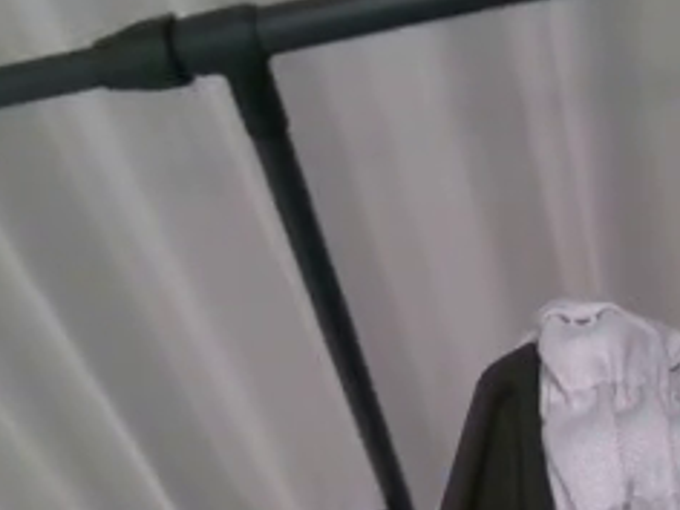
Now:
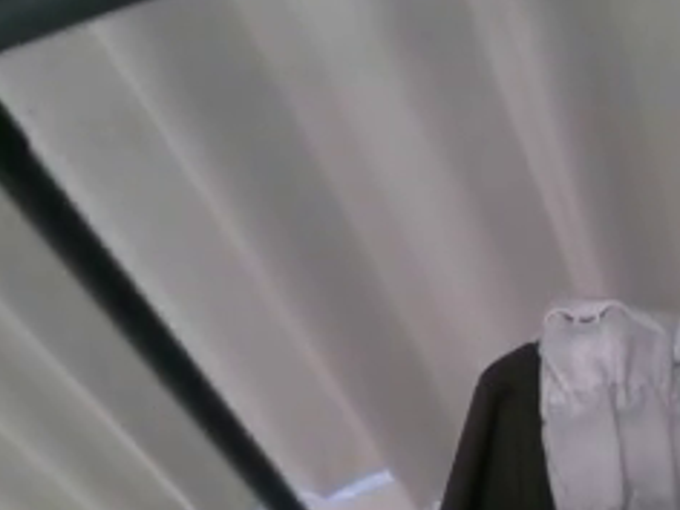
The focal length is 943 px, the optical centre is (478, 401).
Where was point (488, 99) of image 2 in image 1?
[530, 182]
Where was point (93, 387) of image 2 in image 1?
[120, 409]
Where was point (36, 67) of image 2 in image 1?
[139, 107]
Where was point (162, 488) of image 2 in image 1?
out of view
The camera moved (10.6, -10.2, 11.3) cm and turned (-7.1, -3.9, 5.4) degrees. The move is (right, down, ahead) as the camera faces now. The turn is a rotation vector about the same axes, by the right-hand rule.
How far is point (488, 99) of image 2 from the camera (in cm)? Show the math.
In image 1: (530, 182)
Lens distortion: small
Corrected for the turn = (530, 182) rotated by (7.1, 3.9, -5.4) degrees = (570, 46)
Shift in x = 570 - 488 = 82 px
Pixels from centre = 570 - 478 = 92 px
Depth = (focal length · move right - pixels from centre · move ahead) / shift = (943 · 10.6 - 92 · 11.3) / 82 = (9995.8 - 1039.6) / 82 = 8956.2 / 82 = 109.2 cm
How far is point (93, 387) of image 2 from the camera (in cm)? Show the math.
In image 1: (120, 409)
Lens distortion: small
Corrected for the turn = (120, 409) rotated by (7.1, 3.9, -5.4) degrees = (187, 323)
Shift in x = 187 - 93 = 94 px
Pixels from centre = 187 - 478 = -291 px
Depth = (focal length · move right - pixels from centre · move ahead) / shift = (943 · 10.6 - (-291) · 11.3) / 94 = (9995.8 - (-3288.3)) / 94 = 13284.1 / 94 = 141.3 cm
